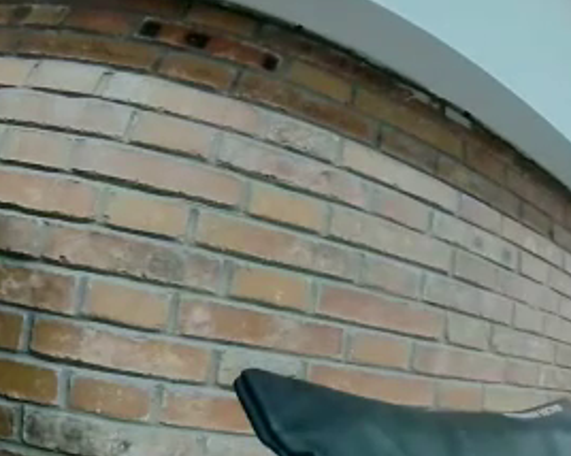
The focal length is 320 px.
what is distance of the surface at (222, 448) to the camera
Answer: 35 centimetres
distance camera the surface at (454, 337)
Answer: 48 centimetres
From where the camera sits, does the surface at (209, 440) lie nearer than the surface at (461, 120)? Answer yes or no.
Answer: yes
